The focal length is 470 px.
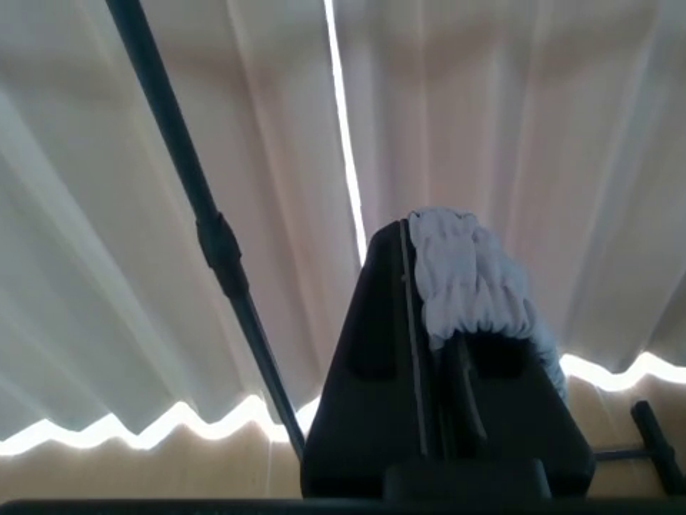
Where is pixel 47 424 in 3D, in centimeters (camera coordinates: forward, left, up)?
(128.6, 77.7, -44.2)

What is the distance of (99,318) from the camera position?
3.281 feet

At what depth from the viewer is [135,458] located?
1.198 meters

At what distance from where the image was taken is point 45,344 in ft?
3.442

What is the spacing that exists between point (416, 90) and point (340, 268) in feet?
1.248

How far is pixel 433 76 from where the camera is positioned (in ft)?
2.139

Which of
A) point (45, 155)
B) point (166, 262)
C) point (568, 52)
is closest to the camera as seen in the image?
point (568, 52)

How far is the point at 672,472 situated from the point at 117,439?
1.341m

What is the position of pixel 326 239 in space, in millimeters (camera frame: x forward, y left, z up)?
(868, 29, 33)

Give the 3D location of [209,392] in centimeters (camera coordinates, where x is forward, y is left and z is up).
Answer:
(119.2, 33.2, -33.9)

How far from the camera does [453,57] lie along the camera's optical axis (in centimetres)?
63.1

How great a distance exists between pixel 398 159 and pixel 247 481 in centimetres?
84.9

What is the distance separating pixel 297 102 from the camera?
0.681 m

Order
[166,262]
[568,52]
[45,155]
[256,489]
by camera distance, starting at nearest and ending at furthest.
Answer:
[568,52] < [45,155] < [166,262] < [256,489]

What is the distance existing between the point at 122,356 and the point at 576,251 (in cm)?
101.1

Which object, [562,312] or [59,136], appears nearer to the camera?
[59,136]

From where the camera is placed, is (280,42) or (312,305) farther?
(312,305)

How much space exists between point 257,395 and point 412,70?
0.898 m

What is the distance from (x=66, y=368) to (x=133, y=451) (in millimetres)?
278

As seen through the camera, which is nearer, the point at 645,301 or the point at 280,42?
the point at 280,42

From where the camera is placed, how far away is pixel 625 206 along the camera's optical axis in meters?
0.800

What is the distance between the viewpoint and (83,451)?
4.040 feet

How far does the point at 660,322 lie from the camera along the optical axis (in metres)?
1.018
